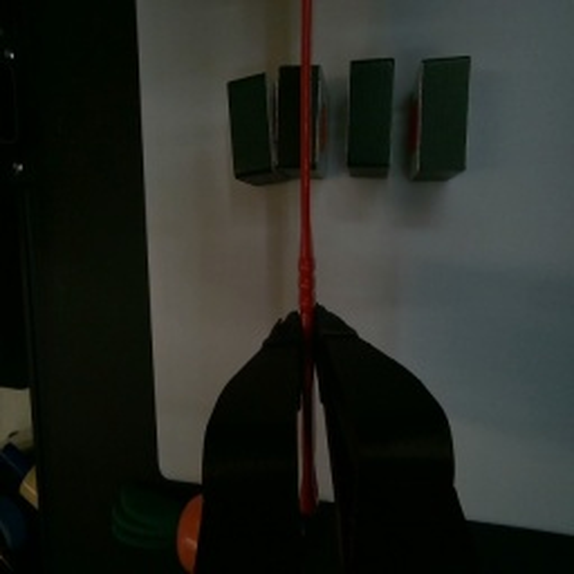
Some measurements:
Q1. How far is the surface at (489, 485) from me, looking through this camera?
A1. About 20.3 cm

Q2. hey which is further back, the surface at (306, 353) or the surface at (400, 90)
A2. The surface at (400, 90)

Q3. How much distance separates the camera from the surface at (335, 19)?
A3. About 20.1 cm

Q4. How much distance separates the camera from the surface at (288, 261)?
A4. About 22.0 cm

Q5. Need depth of the surface at (478, 386) from the camera.
A5. About 20.0 cm

